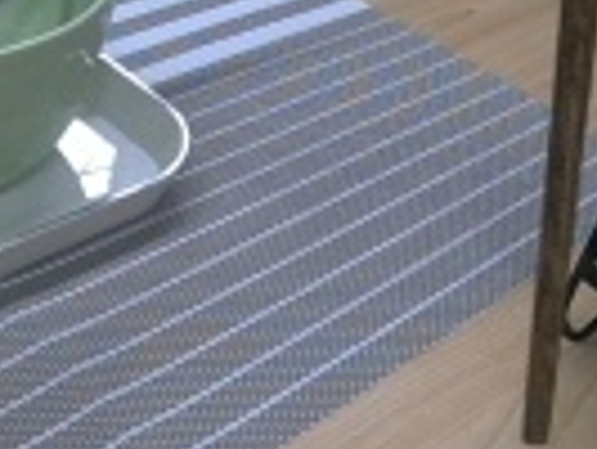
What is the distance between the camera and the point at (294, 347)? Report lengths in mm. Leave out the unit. 272
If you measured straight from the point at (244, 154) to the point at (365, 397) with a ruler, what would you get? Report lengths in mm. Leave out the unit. 110
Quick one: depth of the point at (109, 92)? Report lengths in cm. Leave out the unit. 33.3
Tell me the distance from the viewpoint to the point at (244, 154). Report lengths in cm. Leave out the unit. 33.8
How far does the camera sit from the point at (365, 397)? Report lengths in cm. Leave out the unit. 26.2
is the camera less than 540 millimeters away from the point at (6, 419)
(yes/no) yes
